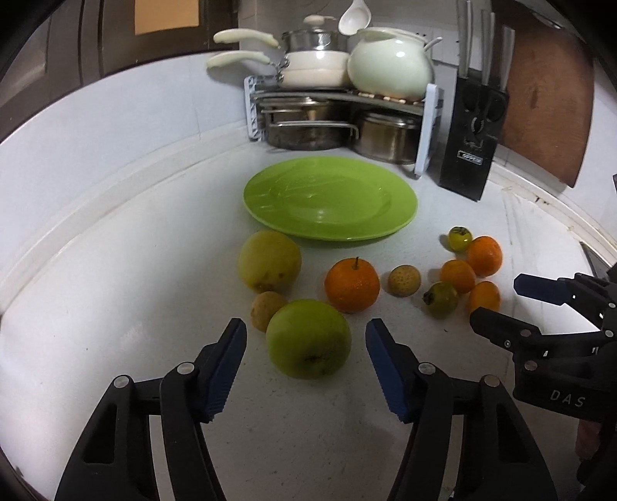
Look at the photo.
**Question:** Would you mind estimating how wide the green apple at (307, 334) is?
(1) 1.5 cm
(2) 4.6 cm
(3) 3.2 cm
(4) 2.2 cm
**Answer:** 2

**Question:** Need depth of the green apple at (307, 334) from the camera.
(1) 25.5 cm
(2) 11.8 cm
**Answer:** 2

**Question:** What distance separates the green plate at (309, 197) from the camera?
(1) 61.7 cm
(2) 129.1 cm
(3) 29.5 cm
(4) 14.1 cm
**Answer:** 3

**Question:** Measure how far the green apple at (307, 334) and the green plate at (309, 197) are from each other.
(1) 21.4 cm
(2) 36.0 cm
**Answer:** 1

